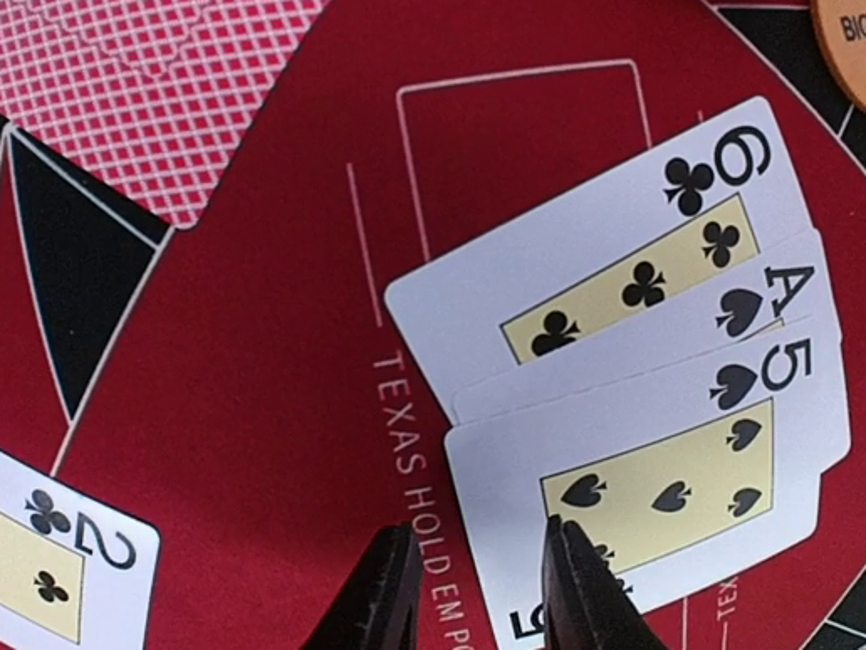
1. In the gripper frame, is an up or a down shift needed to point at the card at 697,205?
Up
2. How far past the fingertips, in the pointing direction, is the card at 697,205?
Approximately 38mm
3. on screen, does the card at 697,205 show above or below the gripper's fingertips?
Above
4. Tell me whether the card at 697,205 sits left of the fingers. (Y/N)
N
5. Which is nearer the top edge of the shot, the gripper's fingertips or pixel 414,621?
The gripper's fingertips
